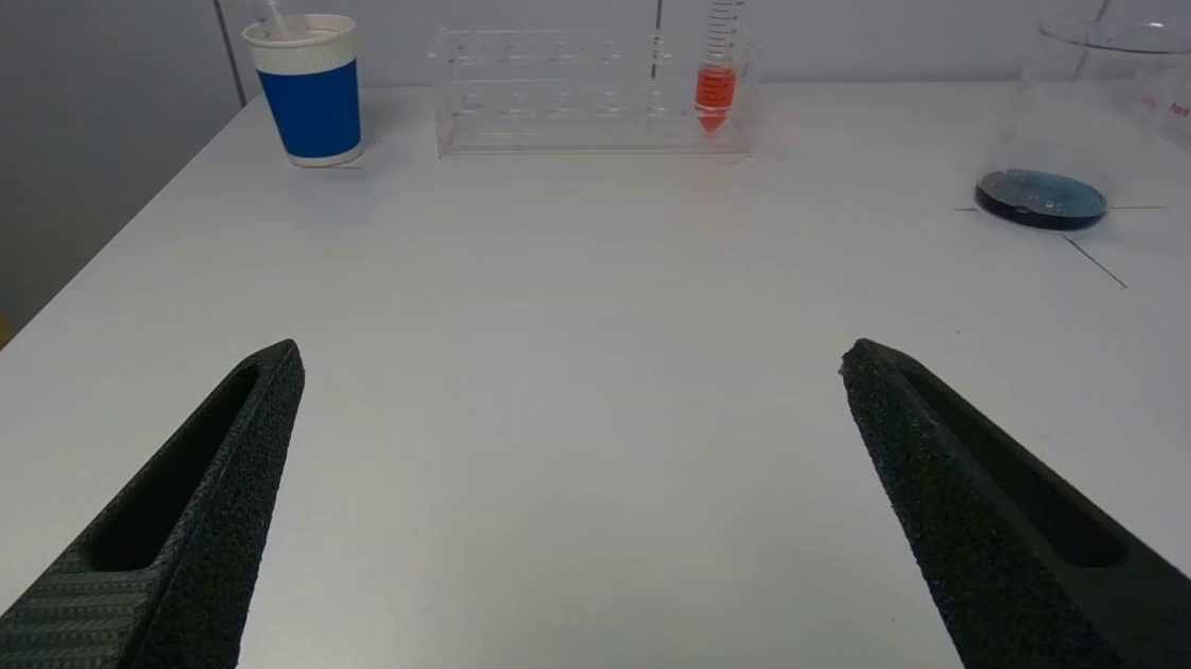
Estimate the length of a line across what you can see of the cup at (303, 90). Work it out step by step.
Physical size ≈ 6.6 cm
Opposite edges: (265, 93), (357, 87)
Size in the image = √((357 - 265)² + (93 - 87)²) = 92 px
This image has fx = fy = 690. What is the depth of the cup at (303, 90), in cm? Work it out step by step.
Depth = focal length × physical size / size in the image = 690 × 6.6 / 92 = 49.5 cm
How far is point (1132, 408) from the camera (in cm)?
29.7
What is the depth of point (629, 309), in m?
0.365
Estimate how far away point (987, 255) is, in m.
0.396
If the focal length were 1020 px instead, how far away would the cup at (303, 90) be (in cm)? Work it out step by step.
Depth = focal length × physical size / size in the image = 1020 × 6.6 / 92 = 73.2 cm
